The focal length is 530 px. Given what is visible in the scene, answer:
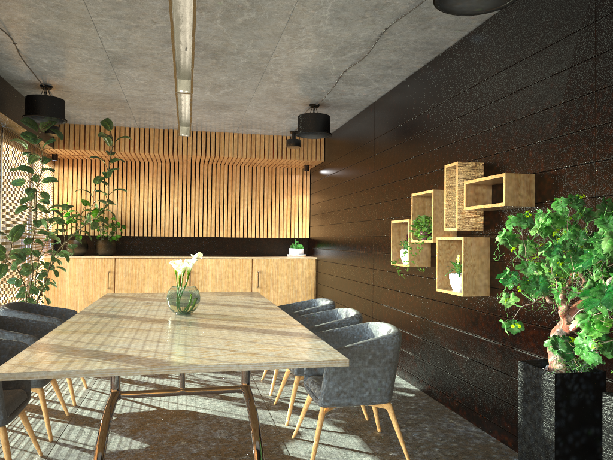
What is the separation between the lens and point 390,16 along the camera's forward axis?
4.50 meters

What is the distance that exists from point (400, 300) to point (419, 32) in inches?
117

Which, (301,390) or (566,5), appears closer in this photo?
(566,5)

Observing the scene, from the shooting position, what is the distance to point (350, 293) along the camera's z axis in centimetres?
815

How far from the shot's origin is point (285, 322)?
14.0 feet

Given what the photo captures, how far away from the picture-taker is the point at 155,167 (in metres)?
10.2

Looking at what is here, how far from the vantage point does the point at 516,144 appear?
409 centimetres

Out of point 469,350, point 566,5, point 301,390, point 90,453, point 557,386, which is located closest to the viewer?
point 557,386

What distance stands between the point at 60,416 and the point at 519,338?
395cm

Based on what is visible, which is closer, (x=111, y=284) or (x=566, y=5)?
(x=566, y=5)

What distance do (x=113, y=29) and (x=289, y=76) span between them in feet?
6.76

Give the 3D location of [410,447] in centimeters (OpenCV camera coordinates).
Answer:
(81, 168, 410)

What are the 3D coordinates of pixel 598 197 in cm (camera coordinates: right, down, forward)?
(180, -20, 327)

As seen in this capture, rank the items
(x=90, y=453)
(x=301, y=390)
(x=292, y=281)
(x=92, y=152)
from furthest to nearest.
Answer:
1. (x=292, y=281)
2. (x=92, y=152)
3. (x=301, y=390)
4. (x=90, y=453)

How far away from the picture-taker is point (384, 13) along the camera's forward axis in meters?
4.44

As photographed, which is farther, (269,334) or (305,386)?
(305,386)

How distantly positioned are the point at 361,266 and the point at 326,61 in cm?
312

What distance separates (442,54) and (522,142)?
1730mm

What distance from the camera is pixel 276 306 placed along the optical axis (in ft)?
17.3

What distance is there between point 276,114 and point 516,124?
4574mm

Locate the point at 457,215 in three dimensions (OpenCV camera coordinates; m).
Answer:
(1.27, -0.12, 4.49)

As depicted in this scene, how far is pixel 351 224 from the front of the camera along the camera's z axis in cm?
814

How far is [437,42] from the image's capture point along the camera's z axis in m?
5.08
